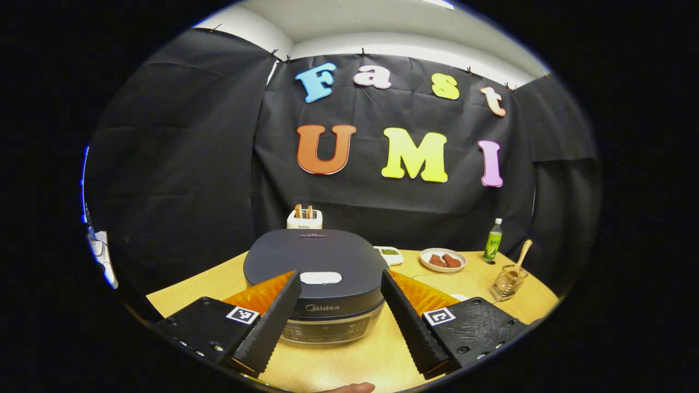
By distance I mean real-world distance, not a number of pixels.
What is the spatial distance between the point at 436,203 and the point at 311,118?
2.588ft

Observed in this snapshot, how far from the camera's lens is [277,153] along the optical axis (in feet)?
2.655

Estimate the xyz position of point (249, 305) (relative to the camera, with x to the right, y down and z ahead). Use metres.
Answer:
(-0.061, 0.075, 0.076)

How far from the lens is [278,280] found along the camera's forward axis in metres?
0.123

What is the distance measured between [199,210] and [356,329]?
2.667ft

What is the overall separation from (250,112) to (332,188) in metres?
0.667

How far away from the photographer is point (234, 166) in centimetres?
72.8

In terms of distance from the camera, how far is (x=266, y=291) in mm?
99

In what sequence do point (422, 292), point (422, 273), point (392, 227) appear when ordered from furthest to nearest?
point (392, 227)
point (422, 273)
point (422, 292)

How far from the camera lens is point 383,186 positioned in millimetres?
785

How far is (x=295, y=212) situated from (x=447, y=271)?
57.8 centimetres

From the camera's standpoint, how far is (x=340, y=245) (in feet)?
0.891

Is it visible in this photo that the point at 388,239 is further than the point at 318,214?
Yes

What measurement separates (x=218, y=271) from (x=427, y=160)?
0.956 metres

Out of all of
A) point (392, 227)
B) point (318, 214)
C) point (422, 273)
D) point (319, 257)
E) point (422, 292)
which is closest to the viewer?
point (422, 292)

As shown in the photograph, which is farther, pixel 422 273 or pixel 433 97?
pixel 433 97

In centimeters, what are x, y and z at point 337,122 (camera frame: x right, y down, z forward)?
(-5.3, -42.9, 78.1)

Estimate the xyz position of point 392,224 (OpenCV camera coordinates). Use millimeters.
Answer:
(209, 133, 797)

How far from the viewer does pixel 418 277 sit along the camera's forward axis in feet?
1.492

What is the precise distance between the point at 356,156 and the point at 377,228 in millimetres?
395

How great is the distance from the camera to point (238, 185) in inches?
30.15

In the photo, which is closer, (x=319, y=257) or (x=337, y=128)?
(x=319, y=257)

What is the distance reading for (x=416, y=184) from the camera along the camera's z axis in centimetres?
76.9
